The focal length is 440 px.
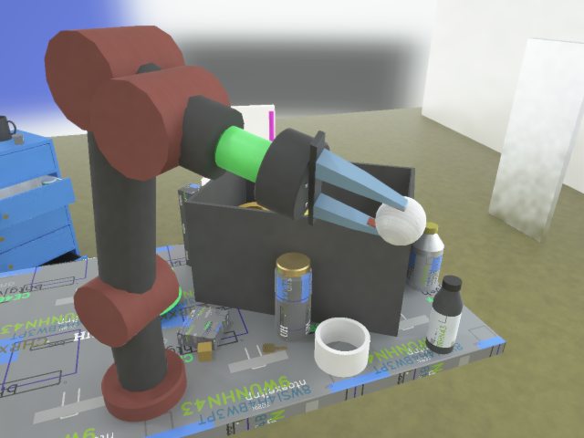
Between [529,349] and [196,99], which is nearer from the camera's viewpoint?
[196,99]

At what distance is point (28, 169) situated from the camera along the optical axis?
2.072 meters

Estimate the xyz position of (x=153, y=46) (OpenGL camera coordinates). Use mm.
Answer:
(-139, 174, -443)

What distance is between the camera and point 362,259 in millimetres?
750

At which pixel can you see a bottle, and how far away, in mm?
(425,260), 893 mm

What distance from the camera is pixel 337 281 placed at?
30.81 inches

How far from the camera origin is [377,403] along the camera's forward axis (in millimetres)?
1676

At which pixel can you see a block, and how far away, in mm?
(204, 351), 734 mm

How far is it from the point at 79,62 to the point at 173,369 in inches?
18.38

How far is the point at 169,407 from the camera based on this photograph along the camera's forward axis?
2.129ft

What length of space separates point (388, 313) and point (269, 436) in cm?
99.9

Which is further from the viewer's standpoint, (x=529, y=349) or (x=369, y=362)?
(x=529, y=349)

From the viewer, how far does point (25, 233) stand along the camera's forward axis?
2.132 m

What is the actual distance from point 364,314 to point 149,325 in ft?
1.249

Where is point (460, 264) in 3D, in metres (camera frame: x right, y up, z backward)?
(0.979, -0.263, -2.565)

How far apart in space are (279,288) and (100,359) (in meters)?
0.326

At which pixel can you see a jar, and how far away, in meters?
(293, 296), 0.739 meters

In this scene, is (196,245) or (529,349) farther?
(529,349)

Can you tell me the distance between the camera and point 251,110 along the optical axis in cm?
240.3

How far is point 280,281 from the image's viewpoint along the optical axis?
736mm
